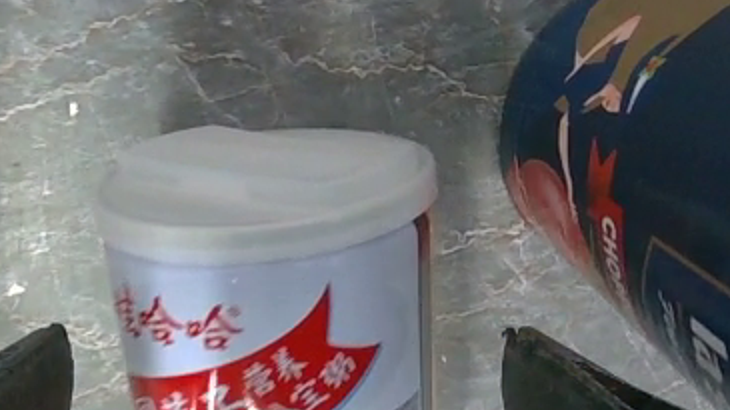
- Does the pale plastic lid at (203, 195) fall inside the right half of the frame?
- No.
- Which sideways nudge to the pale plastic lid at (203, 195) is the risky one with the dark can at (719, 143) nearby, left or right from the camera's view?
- Right.
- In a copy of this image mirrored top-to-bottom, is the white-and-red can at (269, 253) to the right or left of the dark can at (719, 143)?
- Left.
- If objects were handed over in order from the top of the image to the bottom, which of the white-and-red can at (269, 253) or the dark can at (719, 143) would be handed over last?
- The white-and-red can.
